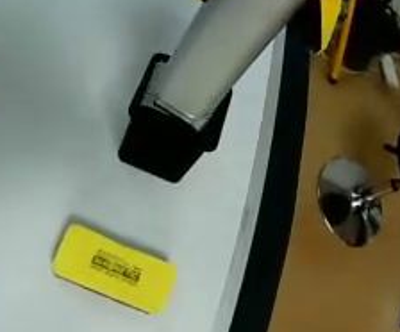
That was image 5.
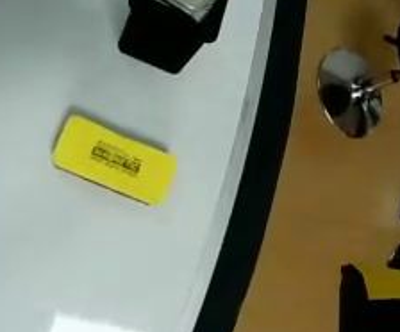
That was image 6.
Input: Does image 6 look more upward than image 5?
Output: no
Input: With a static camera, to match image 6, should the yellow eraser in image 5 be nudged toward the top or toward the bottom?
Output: toward the top
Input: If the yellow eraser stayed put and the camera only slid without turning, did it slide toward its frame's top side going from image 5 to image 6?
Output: no
